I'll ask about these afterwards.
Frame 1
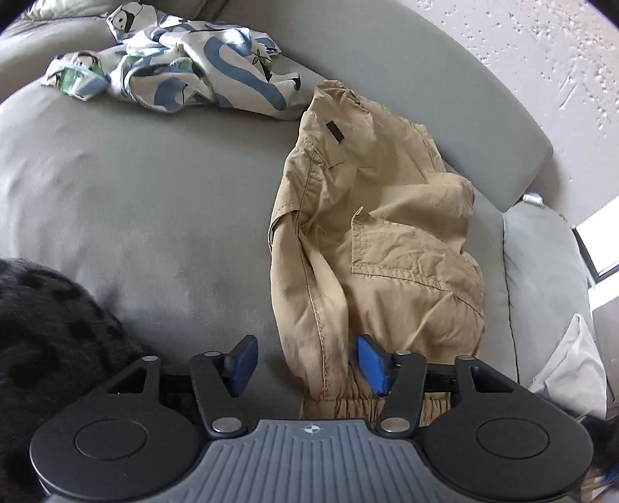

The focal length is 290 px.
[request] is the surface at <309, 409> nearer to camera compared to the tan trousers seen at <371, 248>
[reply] Yes
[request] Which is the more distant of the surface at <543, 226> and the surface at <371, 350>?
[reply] The surface at <543, 226>
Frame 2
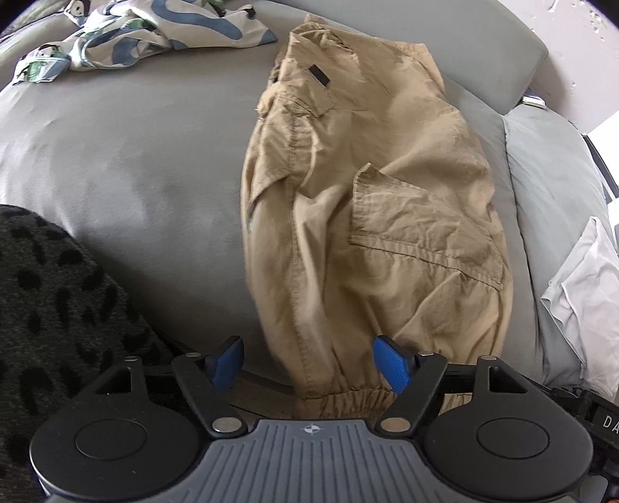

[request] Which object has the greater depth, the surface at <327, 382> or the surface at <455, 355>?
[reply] The surface at <455, 355>
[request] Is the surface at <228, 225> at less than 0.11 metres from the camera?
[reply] No
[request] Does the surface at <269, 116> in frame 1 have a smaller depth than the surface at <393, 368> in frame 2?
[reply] No
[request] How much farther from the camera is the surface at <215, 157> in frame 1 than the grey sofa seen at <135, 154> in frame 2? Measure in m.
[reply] 0.059 metres
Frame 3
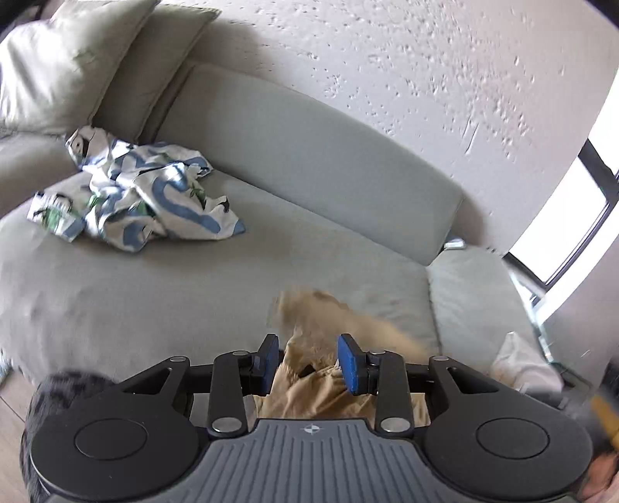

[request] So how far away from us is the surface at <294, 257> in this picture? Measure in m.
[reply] 0.506 metres
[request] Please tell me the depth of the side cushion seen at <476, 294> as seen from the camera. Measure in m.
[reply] 0.608 metres
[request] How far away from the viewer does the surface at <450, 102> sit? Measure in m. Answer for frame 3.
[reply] 0.658 metres
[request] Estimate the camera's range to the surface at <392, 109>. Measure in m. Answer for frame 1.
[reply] 0.527 metres
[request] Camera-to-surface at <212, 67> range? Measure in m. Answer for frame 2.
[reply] 0.237 metres
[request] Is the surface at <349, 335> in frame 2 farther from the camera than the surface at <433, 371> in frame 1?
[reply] Yes
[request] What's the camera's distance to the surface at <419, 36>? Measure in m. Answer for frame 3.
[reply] 0.562 metres
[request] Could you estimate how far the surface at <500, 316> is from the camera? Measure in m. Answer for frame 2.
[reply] 0.187 metres
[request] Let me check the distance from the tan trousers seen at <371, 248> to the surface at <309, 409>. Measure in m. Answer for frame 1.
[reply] 0.116 metres
